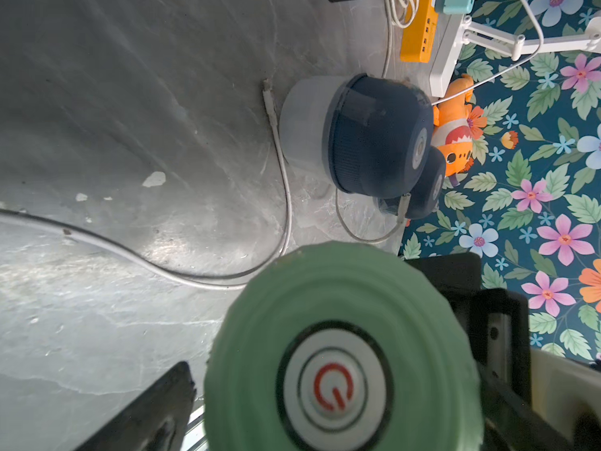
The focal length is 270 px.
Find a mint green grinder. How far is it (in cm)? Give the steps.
Pixel: (342, 375)
Opposite edges: (211, 352), (470, 352)
Size in the image = 470 - 211 = 259 px
Actual size ≈ 7.3 cm
Depth = focal length * actual size / size in the image = 270 * 7.3 / 259 = 7.6 cm
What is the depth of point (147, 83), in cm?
14.6
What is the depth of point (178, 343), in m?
0.212
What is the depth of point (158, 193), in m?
0.167
